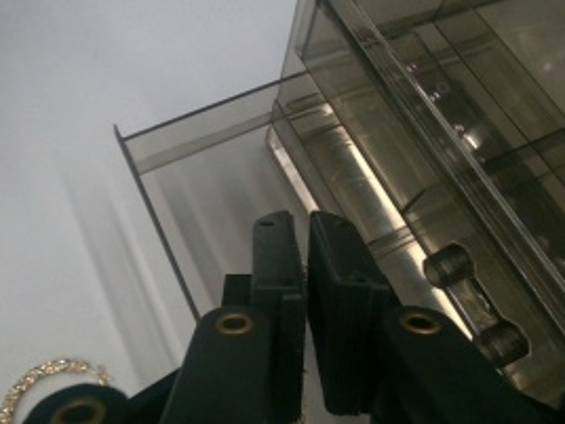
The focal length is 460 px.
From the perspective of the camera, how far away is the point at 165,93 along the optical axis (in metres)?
0.252

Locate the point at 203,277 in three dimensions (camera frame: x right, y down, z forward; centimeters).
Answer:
(-3.7, 3.0, 21.1)

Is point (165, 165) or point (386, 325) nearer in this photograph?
point (386, 325)

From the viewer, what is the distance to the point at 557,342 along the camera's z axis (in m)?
0.119

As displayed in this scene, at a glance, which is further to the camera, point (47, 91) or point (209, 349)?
point (47, 91)

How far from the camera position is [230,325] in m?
0.072

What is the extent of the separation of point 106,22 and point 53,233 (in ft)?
0.448

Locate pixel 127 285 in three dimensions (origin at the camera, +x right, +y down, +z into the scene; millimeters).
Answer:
(-70, 34, 203)

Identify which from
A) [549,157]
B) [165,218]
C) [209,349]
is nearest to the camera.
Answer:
[209,349]

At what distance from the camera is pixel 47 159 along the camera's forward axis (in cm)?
22.2

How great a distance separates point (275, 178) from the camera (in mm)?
241

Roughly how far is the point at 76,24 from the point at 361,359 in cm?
26.6

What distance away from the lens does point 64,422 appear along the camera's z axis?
0.053m

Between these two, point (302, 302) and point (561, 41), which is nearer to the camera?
point (302, 302)

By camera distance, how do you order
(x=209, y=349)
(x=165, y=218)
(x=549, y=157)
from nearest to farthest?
1. (x=209, y=349)
2. (x=549, y=157)
3. (x=165, y=218)

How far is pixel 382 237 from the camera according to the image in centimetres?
17.3

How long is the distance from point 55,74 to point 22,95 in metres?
0.022

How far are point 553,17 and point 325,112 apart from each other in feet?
0.388

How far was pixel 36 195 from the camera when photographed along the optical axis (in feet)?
0.699

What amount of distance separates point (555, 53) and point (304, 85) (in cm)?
11.5

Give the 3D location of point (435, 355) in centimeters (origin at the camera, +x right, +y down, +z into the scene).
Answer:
(2.1, 2.0, 6.3)

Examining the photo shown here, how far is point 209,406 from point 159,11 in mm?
275

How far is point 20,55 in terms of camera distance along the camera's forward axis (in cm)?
24.6
